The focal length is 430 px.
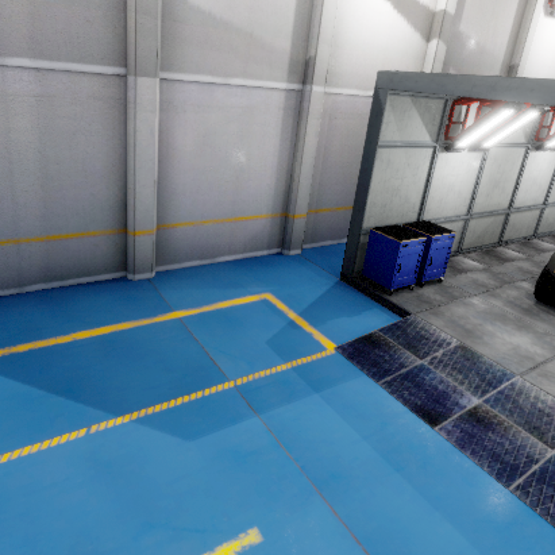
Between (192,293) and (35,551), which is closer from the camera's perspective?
(35,551)

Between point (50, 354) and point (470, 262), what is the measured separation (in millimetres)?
9921

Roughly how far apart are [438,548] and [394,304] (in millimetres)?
4798

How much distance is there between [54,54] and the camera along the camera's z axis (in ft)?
21.2

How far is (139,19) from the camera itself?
22.1 ft

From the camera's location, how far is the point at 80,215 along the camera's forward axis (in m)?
7.83

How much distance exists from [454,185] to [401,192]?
191 cm

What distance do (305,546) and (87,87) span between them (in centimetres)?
726

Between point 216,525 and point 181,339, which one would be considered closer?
point 216,525

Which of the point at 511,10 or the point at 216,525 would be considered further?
the point at 511,10

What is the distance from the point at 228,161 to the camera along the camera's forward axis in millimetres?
9159

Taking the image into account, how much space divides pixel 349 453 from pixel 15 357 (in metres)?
4.85

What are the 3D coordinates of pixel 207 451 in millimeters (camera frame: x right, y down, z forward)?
(-848, 2011, 5314)

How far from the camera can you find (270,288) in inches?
366

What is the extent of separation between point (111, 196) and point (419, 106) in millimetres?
6523

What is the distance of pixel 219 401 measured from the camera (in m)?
6.07

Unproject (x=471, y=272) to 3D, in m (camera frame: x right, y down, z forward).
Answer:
(4.70, -0.21, 10.96)

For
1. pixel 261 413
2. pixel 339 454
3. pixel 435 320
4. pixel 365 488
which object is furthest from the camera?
pixel 435 320

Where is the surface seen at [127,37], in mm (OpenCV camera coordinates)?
(-2606, -4183, 6902)

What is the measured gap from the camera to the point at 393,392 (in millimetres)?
6753

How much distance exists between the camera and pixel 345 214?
1196cm

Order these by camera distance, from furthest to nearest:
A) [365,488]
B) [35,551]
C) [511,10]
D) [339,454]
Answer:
[511,10]
[339,454]
[365,488]
[35,551]

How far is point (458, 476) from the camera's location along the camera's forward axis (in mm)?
5567
